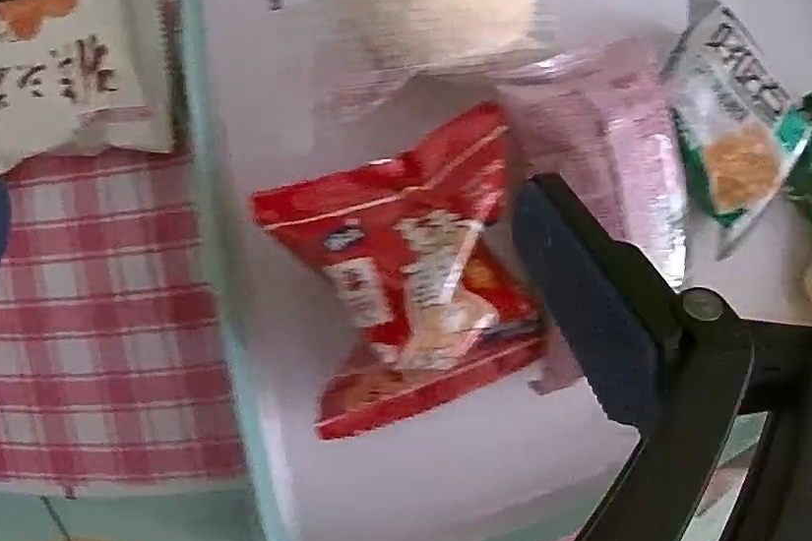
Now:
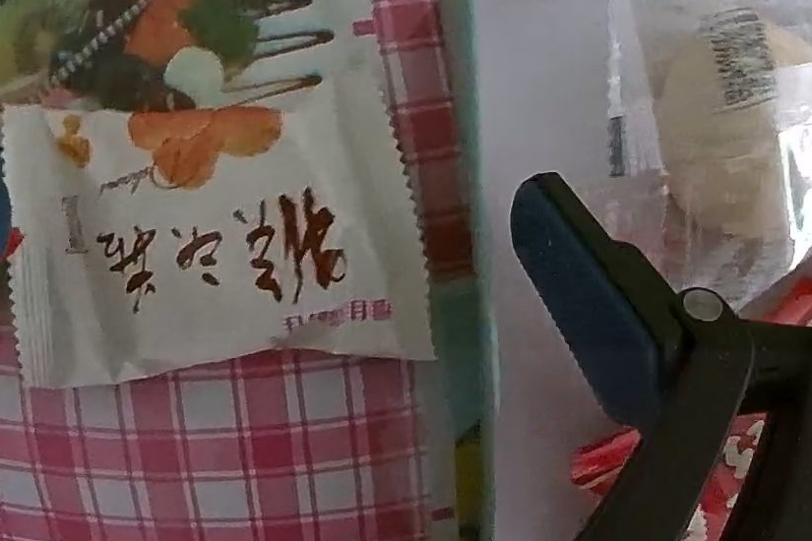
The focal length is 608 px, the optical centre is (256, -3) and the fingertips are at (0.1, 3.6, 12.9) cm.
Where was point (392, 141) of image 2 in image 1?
[157, 12]
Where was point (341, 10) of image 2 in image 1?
out of view
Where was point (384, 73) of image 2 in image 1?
out of view
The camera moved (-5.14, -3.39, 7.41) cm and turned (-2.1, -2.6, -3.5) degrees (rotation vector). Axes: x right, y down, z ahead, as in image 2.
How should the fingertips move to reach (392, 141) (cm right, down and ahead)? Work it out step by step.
Same point in image 1: (157, 12)
Lens distortion: small
Without the rotation = (157, 12) rotated by (2.1, 2.6, 3.5) degrees = (185, -15)
Disparity in x = 185 − 392 = -207 px
Pixels from centre = 185 − 256 = -71 px
Depth = (focal length × move right − pixels from centre × move ahead) / disparity = (608 × (-5.14) − (-71) × 7.41) / (-207) = (-3125.12 − (-526.11)) / (-207) = -2599.01 / (-207) = 12.6 cm
Right of the camera = (x − centre x) × depth / focal length = (392 − 256) × 12.6 / 608 = 2.8 cm
Down from the camera = (y − centre y) × depth / focal length = (141 − (-3)) × 12.6 / 608 = 3.0 cm
From the fingertips = (right, down, depth) − fingertips = (2.8, 3.0, 12.6) − (0.1, 3.6, 12.9) = (2.7, -0.6, -0.3) cm
Would closing now pinch that exact spot? maybe
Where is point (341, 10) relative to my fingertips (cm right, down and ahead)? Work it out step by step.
Same point in image 1: out of view, so can't triangulate
Depth by eye ≈ 14.2 cm
Right of the camera = (x − centre x) × depth / focal length = (341 − 256) × 14.2 / 608 = 2.0 cm
Down from the camera = (y − centre y) × depth / focal length = (10 − (-3)) × 14.2 / 608 = 0.3 cm
From the fingertips = (right, down, depth) − fingertips = (2.0, 0.3, 14.2) − (0.1, 3.6, 12.9) = (1.9, -3.3, 1.3) cm
Would closing now pinch that exact spot? no
